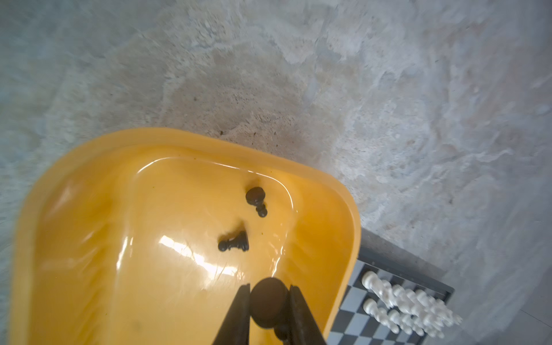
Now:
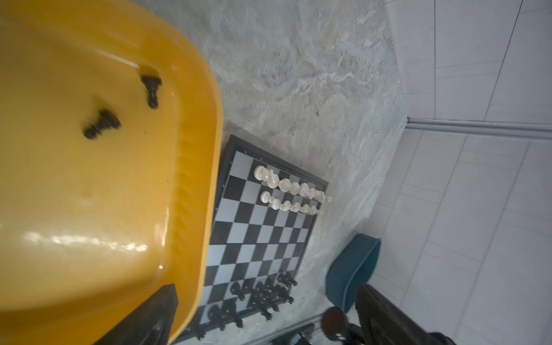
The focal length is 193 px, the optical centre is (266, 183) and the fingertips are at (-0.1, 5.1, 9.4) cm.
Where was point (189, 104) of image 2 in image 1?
[311, 214]
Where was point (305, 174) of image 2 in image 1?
[423, 279]
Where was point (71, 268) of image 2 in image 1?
out of view
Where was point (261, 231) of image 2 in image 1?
[355, 342]
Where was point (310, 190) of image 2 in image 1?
[427, 299]
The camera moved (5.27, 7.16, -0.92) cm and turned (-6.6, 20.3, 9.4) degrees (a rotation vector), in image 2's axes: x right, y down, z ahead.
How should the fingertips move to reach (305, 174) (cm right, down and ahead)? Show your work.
Match in image 1: (423, 279)
Lens distortion: small, but non-square pixels can throw off triangulation
Depth by eye ≈ 33.3 cm
Right of the camera ≈ 6.8 cm
Down from the camera ≈ -1.4 cm
From the fingertips = (right, down, depth) − fingertips = (6.8, -1.4, 33.3) − (-0.1, 5.1, 9.4) = (6.9, -6.5, 23.9) cm
Between the fingers? no
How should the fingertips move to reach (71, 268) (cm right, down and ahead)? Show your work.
Match in image 1: out of view, so can't triangulate
Depth by eye ≈ 16.6 cm
Right of the camera ≈ -16.9 cm
Down from the camera ≈ 6.8 cm
From the fingertips = (right, down, depth) − fingertips = (-16.9, 6.8, 16.6) − (-0.1, 5.1, 9.4) = (-16.8, 1.7, 7.2) cm
Between the fingers? no
